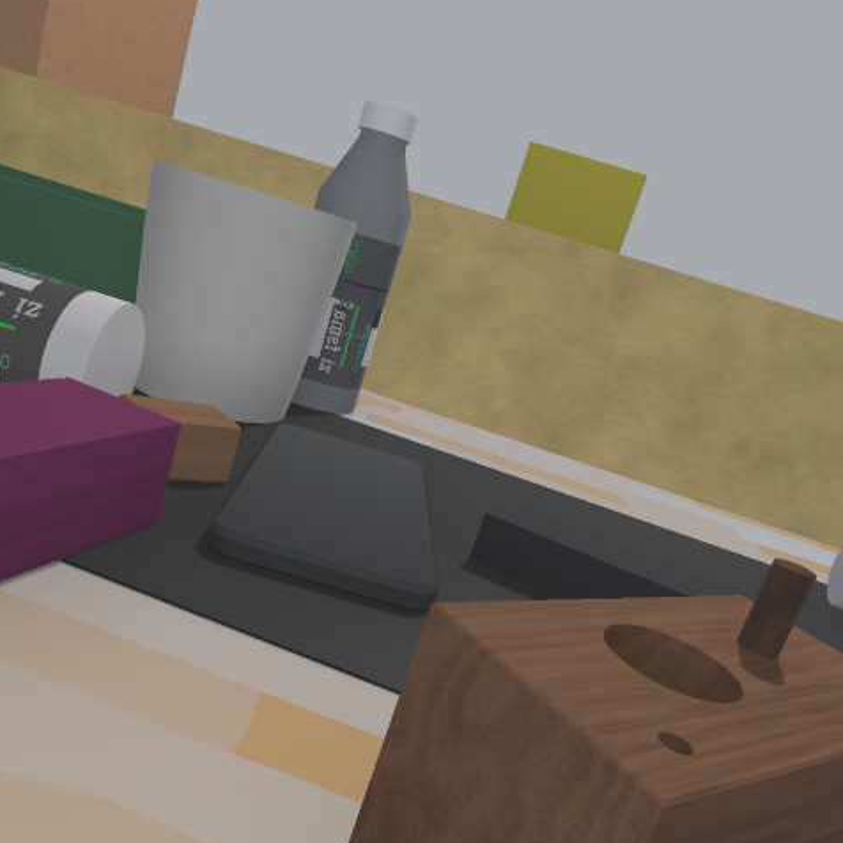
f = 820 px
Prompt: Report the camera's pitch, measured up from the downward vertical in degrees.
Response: 79 degrees

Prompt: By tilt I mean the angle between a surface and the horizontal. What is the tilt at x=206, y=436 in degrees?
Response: 90 degrees

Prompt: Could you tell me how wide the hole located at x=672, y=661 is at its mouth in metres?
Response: 0.02 m

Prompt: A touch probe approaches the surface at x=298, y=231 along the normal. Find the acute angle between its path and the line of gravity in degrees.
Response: 86 degrees

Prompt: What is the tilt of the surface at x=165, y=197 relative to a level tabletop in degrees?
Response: 86 degrees

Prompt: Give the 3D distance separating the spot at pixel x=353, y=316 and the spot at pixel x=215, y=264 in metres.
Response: 0.11 m

